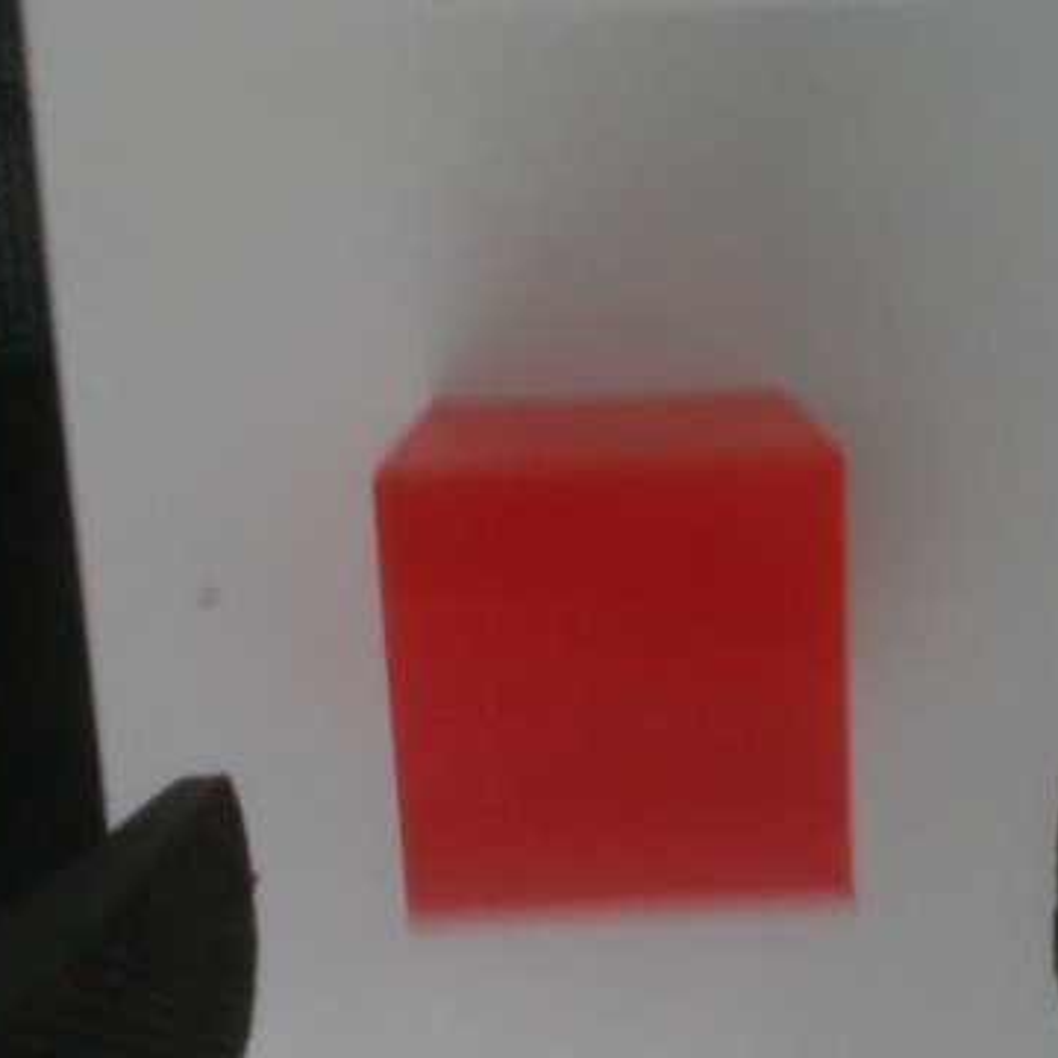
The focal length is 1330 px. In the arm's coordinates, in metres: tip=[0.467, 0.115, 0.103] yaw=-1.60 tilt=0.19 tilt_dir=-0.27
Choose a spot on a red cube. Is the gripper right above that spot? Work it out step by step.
Red cube: pixel (615, 653)
Going straight down, the gripper lands at: (647, 779)
Gap right in the image ≈ -0.002 m
Gap up in the image ≈ 0.014 m
Image right, in the arm's axes = (cos(yaw), sin(yaw)) = (cos(-1.60), sin(-1.60)) = (-0.029, -1.000)
Image up, in the arm's axes = (-sin(yaw), cos(yaw)) = (1.000, -0.029)
Move = gap right × image right + gap up × image up = -0.002 × (-0.029, -1.000) + 0.014 × (1.000, -0.029) = (0.014, 0.002) m
Target = tip + move = (0.467, 0.115) + (0.014, 0.002) = (0.481, 0.117) m
Distance to move = √(0.014² + 0.002²) = 0.014 m
Lined up (within 0.02 m)? 0.014 < 0.02, so yes
